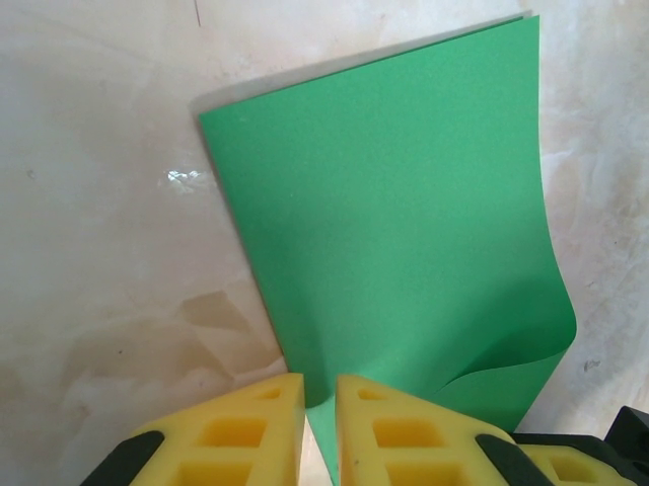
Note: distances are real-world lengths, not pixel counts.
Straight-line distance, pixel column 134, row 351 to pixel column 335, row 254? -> The distance is about 4.5 cm.
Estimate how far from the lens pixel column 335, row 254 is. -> Depth: 9.1 cm.
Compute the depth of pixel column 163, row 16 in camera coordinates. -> Somewhere near 6.3 cm.
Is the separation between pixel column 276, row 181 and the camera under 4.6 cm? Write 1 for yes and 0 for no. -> 0
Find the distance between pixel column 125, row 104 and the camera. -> It's 6.3 cm away.
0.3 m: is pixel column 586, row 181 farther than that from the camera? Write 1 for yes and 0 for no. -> 0
